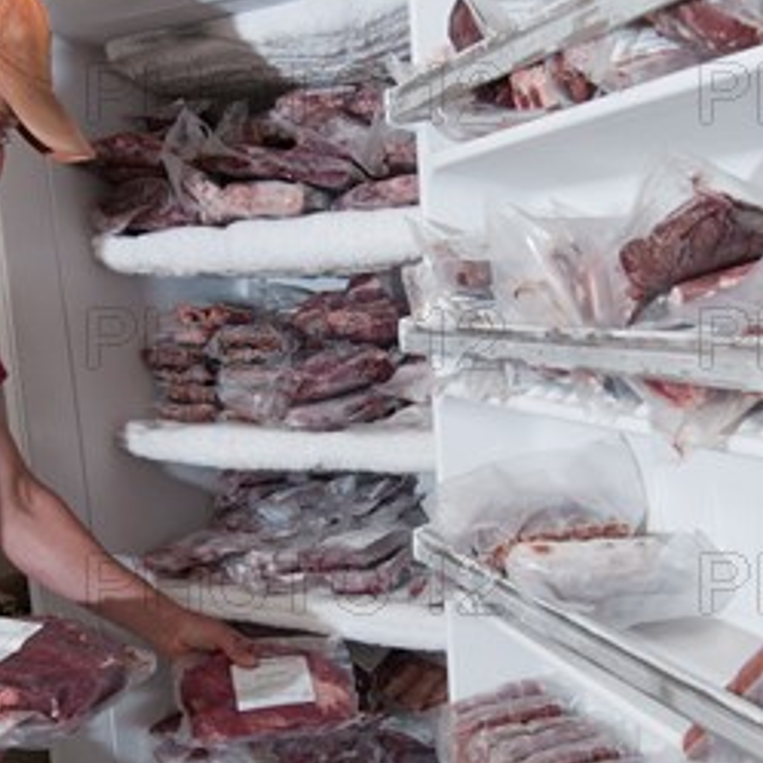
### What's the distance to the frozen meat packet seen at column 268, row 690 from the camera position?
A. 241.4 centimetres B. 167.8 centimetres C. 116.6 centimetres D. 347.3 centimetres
C

